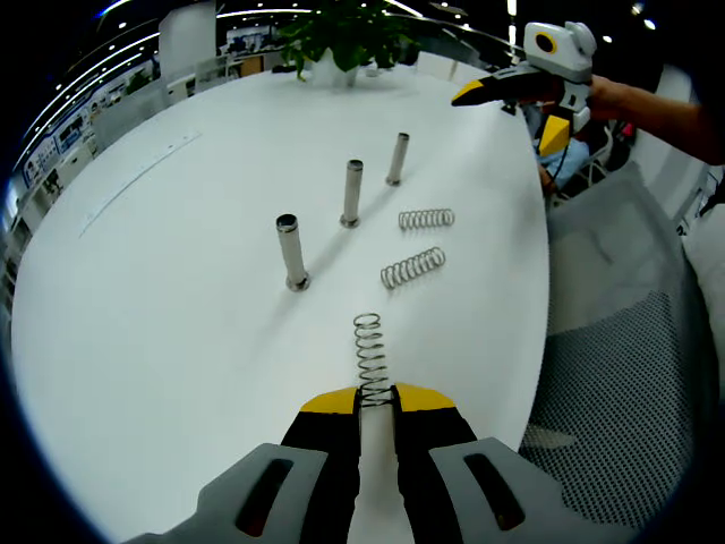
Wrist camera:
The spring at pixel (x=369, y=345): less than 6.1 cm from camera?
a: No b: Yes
a
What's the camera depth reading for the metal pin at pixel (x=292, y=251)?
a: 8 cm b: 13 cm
b
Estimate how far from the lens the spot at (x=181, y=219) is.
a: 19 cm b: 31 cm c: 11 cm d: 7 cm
a
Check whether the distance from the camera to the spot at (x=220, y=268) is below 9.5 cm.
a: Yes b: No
b
